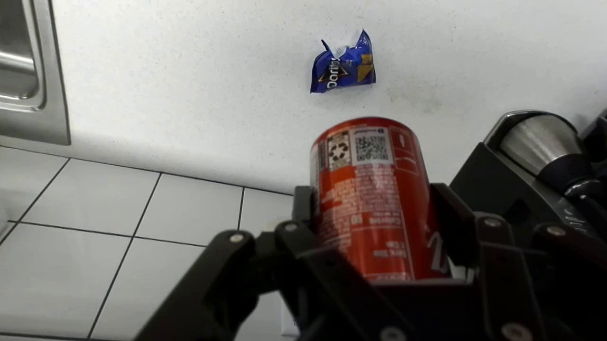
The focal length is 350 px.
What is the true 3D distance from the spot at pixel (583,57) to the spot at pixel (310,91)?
57.5cm
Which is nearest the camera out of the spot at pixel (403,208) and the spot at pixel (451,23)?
the spot at pixel (403,208)
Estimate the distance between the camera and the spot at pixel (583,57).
72.3cm
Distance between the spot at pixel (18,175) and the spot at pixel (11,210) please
10.2cm
